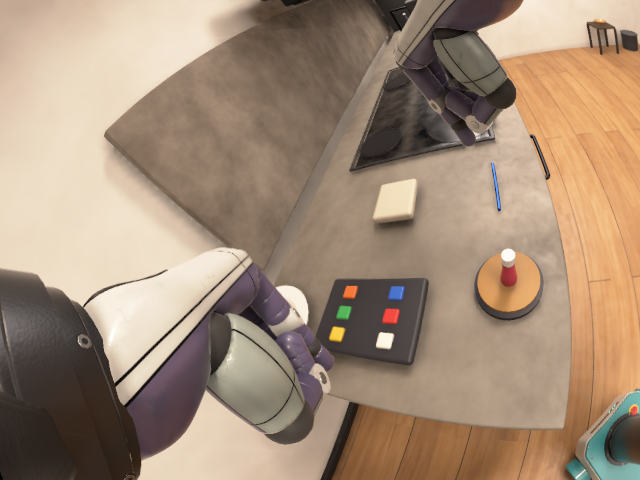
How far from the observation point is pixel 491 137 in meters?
0.56

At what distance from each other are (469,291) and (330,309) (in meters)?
0.27

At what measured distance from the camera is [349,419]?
116.2cm

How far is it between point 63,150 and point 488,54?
795 mm

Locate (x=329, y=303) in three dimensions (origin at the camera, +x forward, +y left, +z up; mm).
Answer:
(546, -20, -131)

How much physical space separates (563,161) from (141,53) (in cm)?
232.1

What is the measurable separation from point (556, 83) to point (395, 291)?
2.99 meters

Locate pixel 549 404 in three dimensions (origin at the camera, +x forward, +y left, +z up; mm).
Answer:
(224, -314, -225)

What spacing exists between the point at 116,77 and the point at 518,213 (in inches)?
41.37

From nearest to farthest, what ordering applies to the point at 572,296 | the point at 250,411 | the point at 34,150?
1. the point at 250,411
2. the point at 34,150
3. the point at 572,296

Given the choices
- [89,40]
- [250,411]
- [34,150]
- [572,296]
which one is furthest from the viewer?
[572,296]

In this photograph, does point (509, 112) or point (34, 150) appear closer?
point (34, 150)

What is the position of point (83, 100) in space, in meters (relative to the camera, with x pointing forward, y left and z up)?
(0.445, 0.621, 0.366)

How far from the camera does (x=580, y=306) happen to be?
2.704ft

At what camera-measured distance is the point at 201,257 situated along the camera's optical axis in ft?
0.34

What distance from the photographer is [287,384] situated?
81 millimetres

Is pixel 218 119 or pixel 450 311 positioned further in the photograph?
pixel 218 119

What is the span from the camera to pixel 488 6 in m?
0.08

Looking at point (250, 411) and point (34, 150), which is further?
point (34, 150)

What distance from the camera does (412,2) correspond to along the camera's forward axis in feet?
3.35

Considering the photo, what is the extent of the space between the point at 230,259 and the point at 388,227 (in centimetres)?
54.7

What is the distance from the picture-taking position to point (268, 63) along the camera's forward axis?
89.0 cm

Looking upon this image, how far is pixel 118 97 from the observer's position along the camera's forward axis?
526 mm
